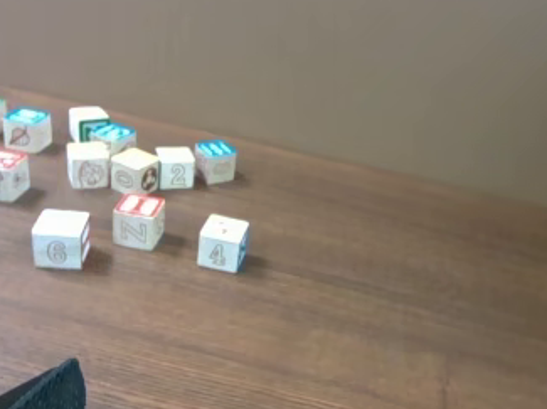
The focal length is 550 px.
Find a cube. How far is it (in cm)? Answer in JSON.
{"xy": [59, 229], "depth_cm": 36.4}
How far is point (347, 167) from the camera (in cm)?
61.9
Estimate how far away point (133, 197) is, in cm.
41.5
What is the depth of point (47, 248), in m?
0.365
